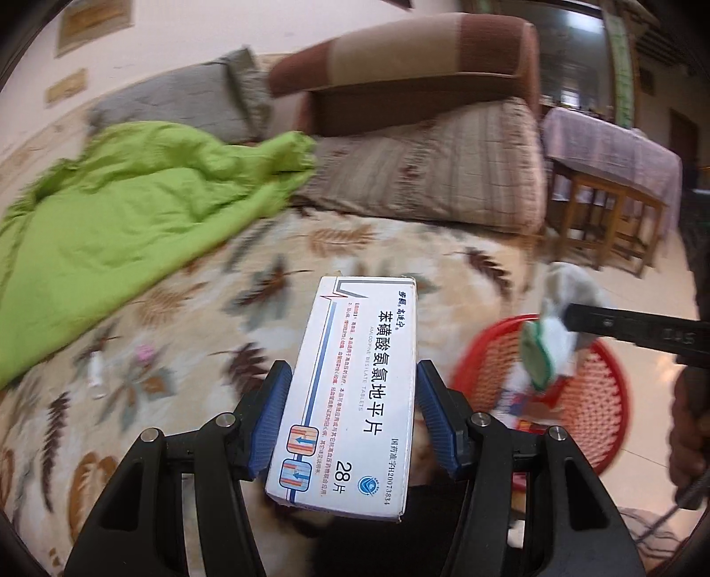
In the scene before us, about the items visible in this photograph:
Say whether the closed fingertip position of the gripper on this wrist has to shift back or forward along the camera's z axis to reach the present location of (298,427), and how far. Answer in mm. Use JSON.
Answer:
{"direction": "back", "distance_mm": 38}

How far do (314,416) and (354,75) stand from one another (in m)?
0.861

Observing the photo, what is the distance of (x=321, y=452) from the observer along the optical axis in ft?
0.277

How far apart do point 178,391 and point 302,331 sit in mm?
178

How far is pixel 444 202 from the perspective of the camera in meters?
0.474

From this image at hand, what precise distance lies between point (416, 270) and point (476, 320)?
0.118 m

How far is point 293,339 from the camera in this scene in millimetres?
318

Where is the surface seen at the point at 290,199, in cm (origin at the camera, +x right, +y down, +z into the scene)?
(-16.5, -25.2, 67.1)

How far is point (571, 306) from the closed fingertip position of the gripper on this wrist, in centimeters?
15.8

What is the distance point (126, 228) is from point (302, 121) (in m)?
0.656

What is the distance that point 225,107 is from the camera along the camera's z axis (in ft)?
2.263

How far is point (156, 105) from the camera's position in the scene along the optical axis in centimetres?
51.5

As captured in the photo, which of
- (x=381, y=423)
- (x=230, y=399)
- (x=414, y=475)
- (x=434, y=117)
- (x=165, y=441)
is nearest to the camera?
(x=165, y=441)

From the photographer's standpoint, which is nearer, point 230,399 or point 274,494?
point 274,494

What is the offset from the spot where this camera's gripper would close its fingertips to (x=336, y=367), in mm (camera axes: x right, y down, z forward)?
(-7, -6, -23)

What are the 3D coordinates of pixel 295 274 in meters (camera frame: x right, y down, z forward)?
(-0.094, -0.034, 0.432)

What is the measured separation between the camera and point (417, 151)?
0.556 metres

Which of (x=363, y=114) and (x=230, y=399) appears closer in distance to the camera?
(x=230, y=399)

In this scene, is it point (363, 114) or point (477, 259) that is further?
point (363, 114)

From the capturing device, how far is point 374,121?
72.1 cm

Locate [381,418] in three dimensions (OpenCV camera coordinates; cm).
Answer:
(1.0, 4.4, 9.1)

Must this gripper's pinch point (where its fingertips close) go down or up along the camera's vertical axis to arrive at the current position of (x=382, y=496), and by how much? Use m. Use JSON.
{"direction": "down", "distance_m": 0.032}

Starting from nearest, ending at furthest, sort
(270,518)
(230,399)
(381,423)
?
1. (381,423)
2. (270,518)
3. (230,399)

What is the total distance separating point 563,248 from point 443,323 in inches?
43.25

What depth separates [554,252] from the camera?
1.023 m

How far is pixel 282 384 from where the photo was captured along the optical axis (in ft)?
0.329

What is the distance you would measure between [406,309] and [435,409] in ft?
0.167
